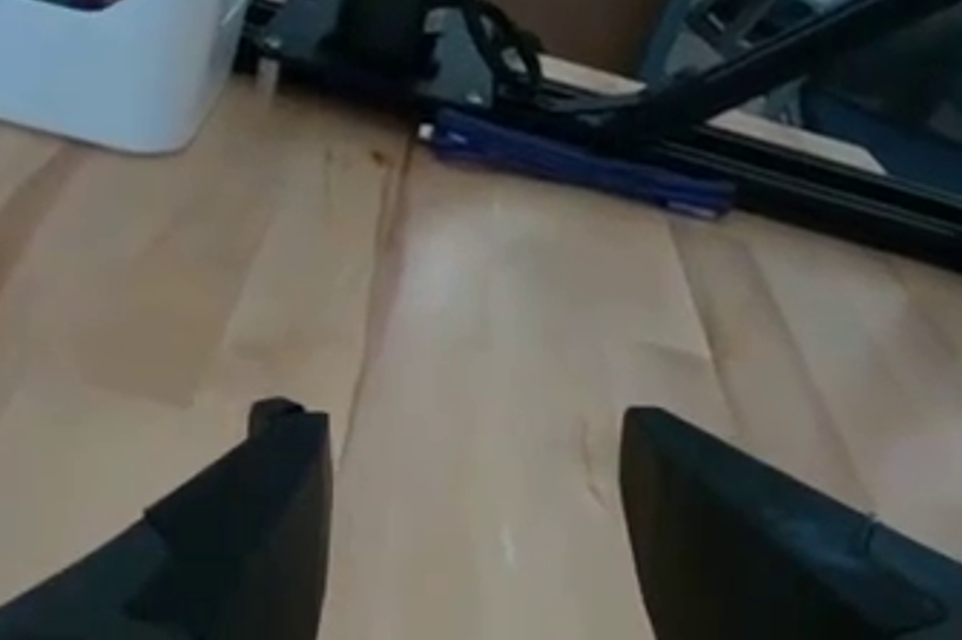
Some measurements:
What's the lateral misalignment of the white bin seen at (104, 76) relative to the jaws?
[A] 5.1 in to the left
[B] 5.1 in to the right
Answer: [A] 5.1 in to the left
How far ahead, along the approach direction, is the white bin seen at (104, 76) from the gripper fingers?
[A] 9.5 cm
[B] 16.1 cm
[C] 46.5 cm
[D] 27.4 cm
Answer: [D] 27.4 cm
